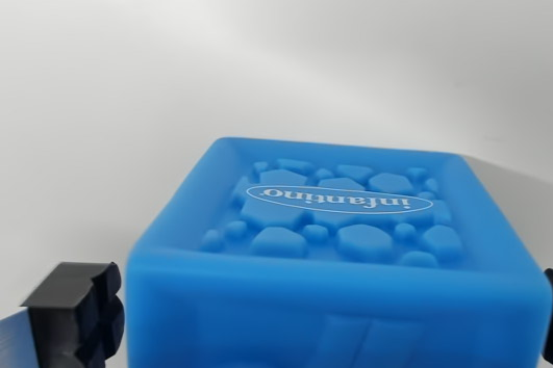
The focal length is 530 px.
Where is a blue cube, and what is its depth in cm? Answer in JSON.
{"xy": [302, 265], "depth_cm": 7.0}
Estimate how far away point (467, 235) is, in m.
0.082
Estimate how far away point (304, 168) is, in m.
0.102
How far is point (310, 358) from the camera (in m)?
0.073
